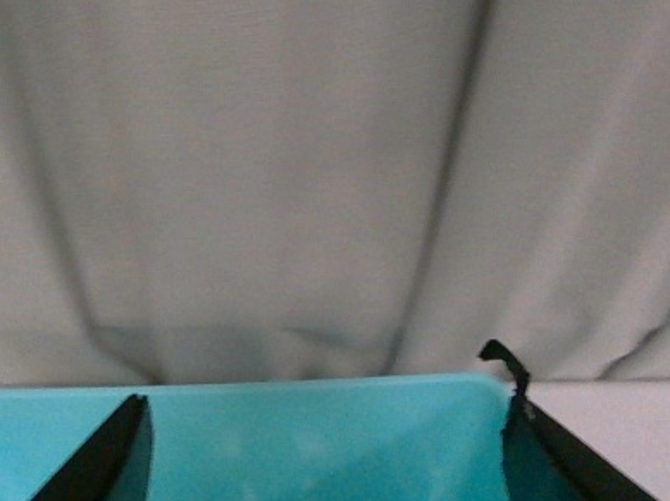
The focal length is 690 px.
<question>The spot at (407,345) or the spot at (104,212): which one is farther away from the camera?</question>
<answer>spot at (407,345)</answer>
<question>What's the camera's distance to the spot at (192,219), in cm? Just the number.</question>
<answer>27.7</answer>
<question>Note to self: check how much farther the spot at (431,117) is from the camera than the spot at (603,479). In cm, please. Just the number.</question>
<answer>18.0</answer>
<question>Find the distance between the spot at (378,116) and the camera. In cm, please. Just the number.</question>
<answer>25.7</answer>
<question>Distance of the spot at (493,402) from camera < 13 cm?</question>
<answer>No.</answer>
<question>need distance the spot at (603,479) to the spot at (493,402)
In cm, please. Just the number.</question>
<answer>21.4</answer>
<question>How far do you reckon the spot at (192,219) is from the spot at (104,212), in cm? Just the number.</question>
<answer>3.7</answer>
